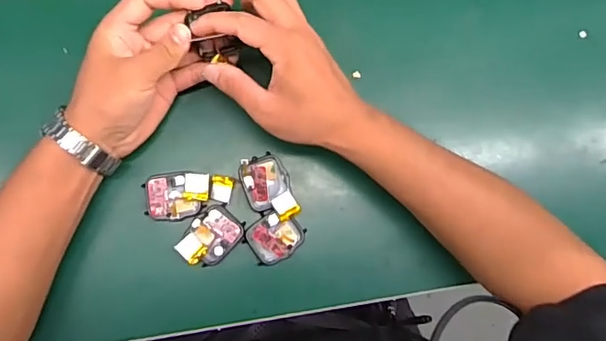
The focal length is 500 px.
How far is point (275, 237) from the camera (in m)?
0.416
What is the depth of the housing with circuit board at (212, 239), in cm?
41.1
